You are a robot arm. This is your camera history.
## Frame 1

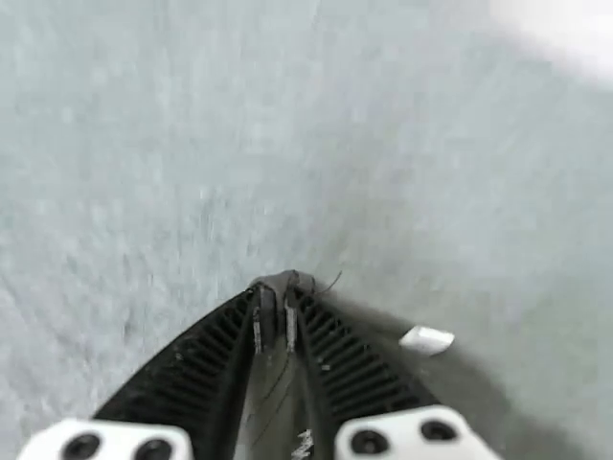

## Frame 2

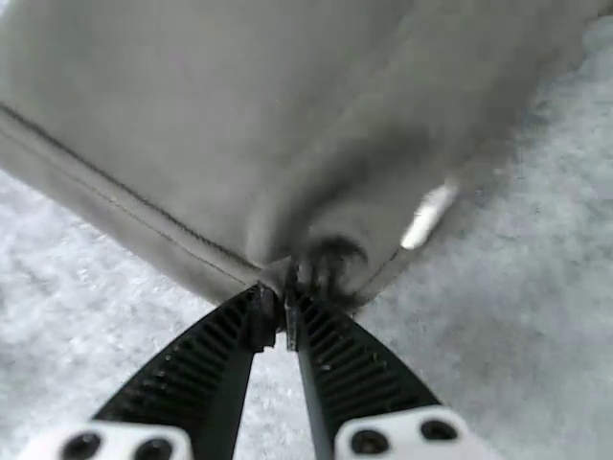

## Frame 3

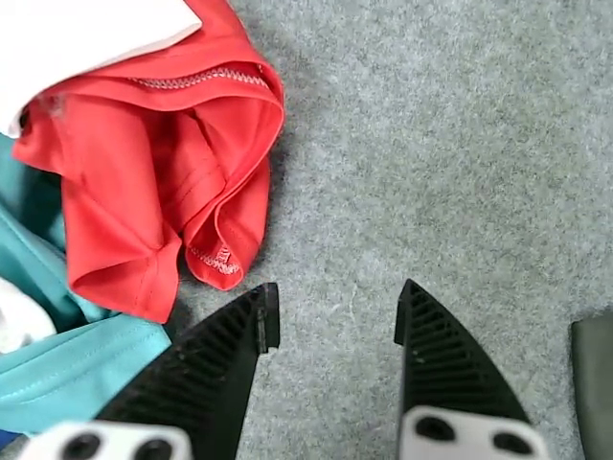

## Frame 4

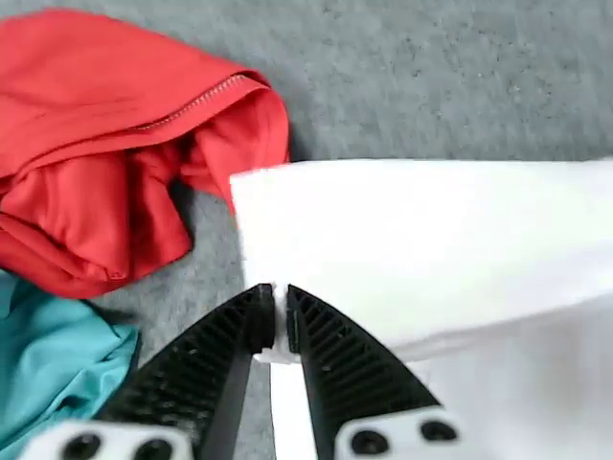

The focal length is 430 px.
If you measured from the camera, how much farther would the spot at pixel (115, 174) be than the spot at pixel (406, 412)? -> About 16 cm.
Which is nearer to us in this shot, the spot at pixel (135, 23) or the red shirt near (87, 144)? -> The red shirt near (87, 144).
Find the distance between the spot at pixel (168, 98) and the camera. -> The spot at pixel (168, 98) sits about 24 cm away.
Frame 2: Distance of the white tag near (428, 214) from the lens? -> 15 cm.
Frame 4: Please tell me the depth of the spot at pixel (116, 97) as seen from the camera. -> The camera is 25 cm from the spot at pixel (116, 97).
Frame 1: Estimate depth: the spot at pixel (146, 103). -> That's 29 cm.
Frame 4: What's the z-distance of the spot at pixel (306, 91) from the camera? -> The spot at pixel (306, 91) sits about 25 cm away.
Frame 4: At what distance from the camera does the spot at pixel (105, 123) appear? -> 23 cm from the camera.
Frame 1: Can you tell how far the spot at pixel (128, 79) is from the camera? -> Close to 29 cm.
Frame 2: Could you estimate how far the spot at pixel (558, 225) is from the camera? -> 16 cm from the camera.
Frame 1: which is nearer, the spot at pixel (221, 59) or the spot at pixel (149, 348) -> I'd say the spot at pixel (149, 348).
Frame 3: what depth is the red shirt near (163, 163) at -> About 21 cm.
